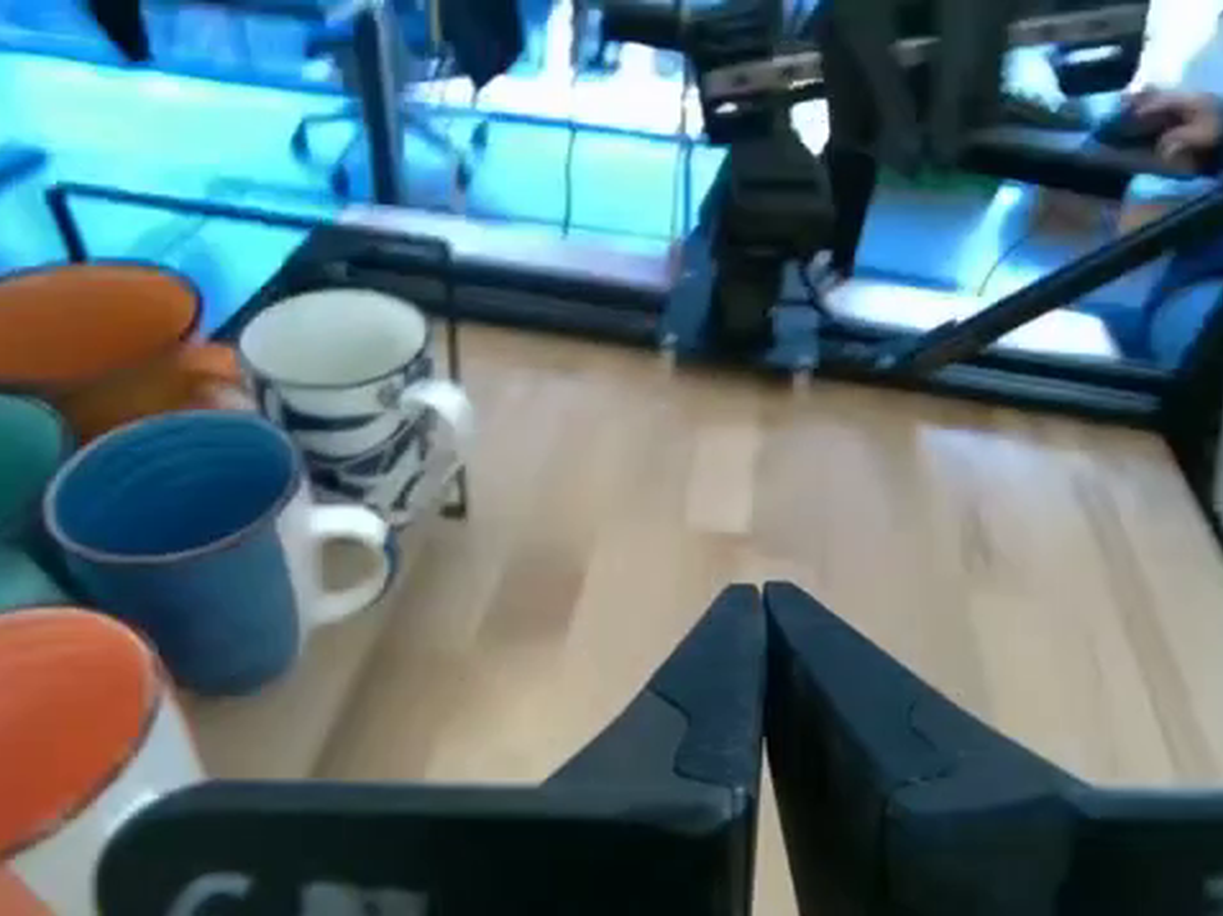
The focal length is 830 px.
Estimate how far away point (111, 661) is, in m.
0.241
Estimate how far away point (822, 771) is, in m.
0.075
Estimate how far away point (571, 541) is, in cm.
50.5
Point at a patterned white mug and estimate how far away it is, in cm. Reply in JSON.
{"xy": [349, 387], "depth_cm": 35.7}
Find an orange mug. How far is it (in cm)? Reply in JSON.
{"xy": [75, 333], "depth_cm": 39.3}
